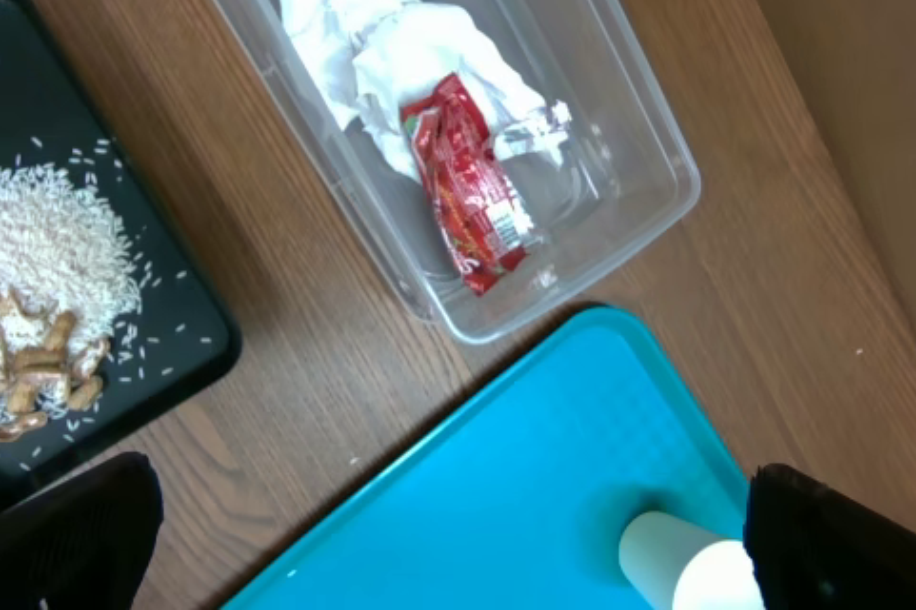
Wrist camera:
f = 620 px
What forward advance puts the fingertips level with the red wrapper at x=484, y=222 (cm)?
29.9 cm
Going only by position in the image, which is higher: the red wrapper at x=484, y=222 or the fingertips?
the red wrapper at x=484, y=222
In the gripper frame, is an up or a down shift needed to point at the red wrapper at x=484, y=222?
down
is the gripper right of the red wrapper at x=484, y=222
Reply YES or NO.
NO
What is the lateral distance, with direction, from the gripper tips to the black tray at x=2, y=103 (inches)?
10.4 in to the left
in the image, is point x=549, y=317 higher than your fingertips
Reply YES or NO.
YES
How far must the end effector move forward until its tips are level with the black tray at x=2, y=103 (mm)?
292 mm
